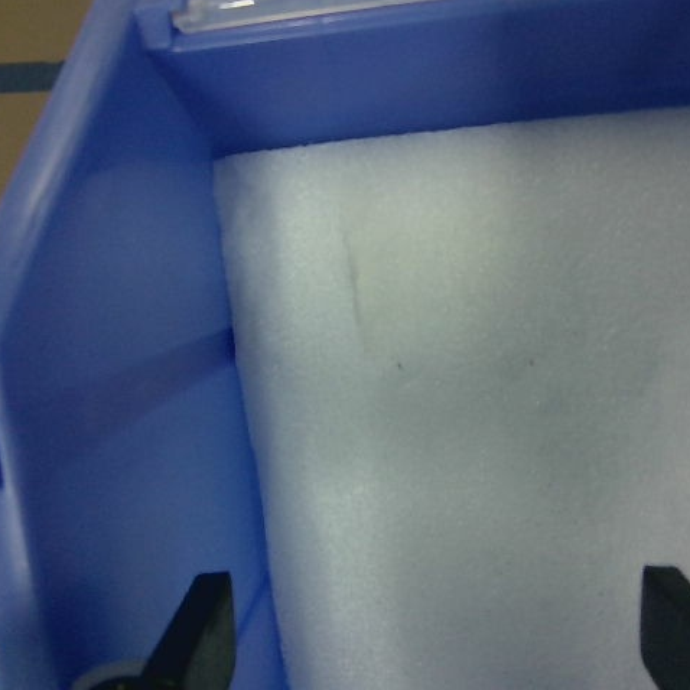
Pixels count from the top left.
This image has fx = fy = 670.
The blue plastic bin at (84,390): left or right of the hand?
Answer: Left
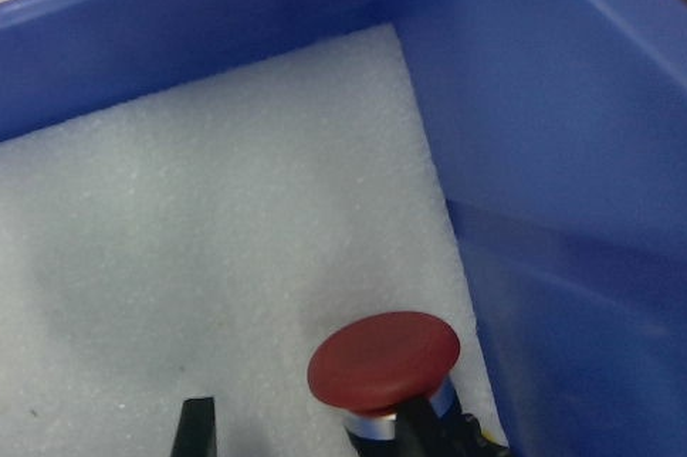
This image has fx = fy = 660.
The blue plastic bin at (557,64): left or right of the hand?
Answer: Right
